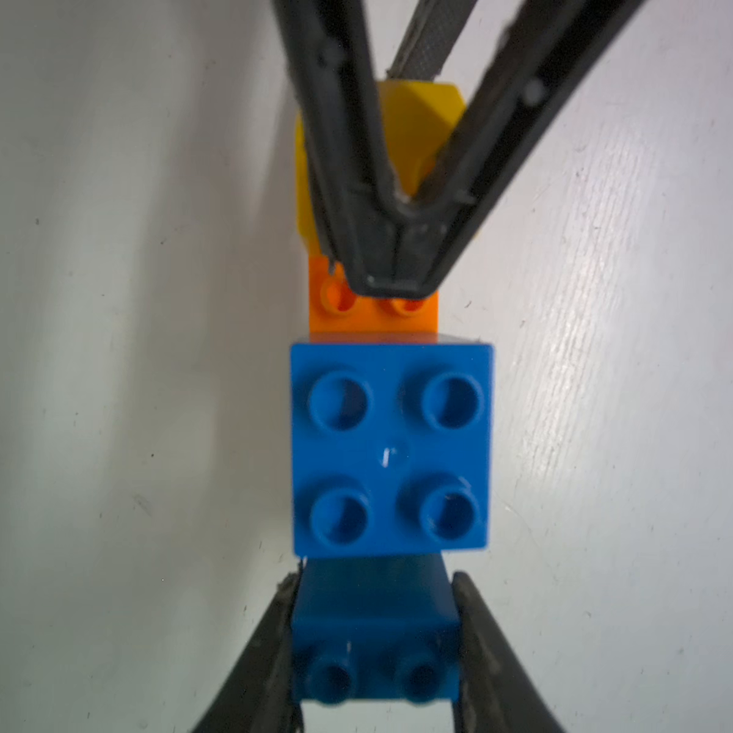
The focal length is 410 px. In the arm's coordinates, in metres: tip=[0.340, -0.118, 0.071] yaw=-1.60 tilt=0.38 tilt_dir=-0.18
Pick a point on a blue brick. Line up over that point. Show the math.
Blue brick: at (373, 640)
Where the gripper would land: (379, 593)
Offset right in the picture ≈ -0.002 m
Offset up in the picture ≈ 0.007 m, ignoring height (the point only appears below the landing spot because of the viewpoint)
Picture right, in the arm's axes = (cos(yaw), sin(yaw)) = (cos(-1.60), sin(-1.60)) = (-0.029, -1.000)
Picture up, in the arm's axes = (-sin(yaw), cos(yaw)) = (1.000, -0.029)
Move = offset right * picture right + offset up * picture up = -0.002 * (-0.029, -1.000) + 0.007 * (1.000, -0.029) = (0.007, 0.002) m
Target = tip + move = (0.340, -0.118) + (0.007, 0.002) = (0.347, -0.116) m
Distance to move = sqrt(0.007^2 + 0.002^2) = 0.007 m
Lined up already (within 0.02 m)? 0.007 < 0.02, so yes
